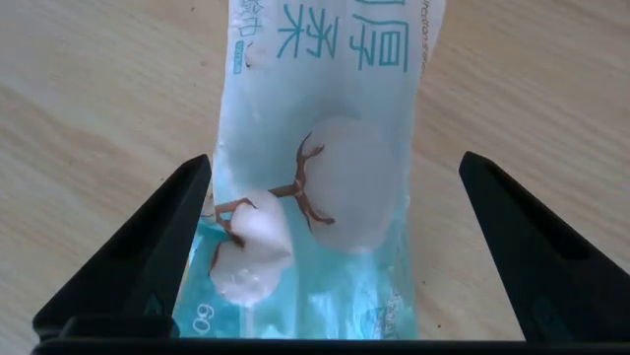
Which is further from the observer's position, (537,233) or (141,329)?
(537,233)

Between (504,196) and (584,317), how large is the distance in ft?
0.122

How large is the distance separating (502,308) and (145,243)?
0.184m

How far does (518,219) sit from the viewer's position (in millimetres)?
90

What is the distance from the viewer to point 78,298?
2.56 inches

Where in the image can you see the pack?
[326,147]

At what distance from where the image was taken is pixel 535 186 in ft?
0.592

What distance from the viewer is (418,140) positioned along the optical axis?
0.183 meters

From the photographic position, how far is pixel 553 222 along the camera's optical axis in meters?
0.085

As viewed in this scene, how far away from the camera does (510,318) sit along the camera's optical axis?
6.95 inches

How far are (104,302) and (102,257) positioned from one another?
12mm

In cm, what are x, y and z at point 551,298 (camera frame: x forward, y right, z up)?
(7.6, 5.7, -2.9)

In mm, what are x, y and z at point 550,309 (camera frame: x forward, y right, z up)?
(77, 57, -31)

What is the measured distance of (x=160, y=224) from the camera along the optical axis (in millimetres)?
85

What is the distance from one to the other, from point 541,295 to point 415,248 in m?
0.102

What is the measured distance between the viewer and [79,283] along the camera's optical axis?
6.8 centimetres
